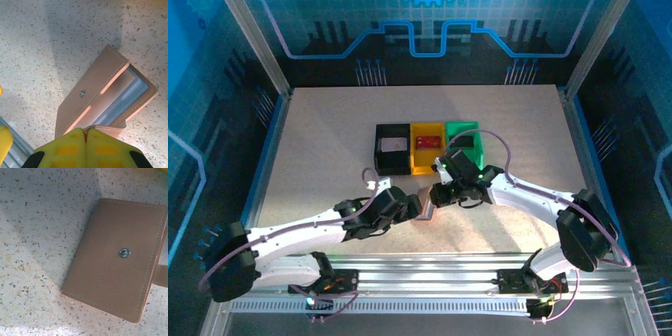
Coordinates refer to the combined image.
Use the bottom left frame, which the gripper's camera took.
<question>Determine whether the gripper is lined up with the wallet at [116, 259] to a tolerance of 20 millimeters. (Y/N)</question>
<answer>N</answer>
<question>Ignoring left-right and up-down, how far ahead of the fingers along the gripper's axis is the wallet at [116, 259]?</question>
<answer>Approximately 7.1 centimeters.</answer>
